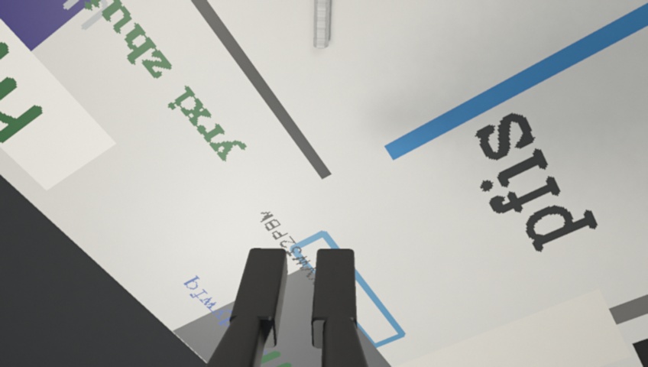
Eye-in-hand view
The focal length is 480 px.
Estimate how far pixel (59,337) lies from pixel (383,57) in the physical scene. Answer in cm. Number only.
133.4
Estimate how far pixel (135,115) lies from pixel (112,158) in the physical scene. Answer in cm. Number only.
2.4
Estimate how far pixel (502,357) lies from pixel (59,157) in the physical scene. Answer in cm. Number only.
23.0
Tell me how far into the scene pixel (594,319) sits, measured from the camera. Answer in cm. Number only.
23.1
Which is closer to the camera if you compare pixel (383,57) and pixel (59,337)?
pixel (383,57)
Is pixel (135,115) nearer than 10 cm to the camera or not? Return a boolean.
false
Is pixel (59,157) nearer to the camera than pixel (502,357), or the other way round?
pixel (59,157)
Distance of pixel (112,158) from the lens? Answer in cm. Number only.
19.7
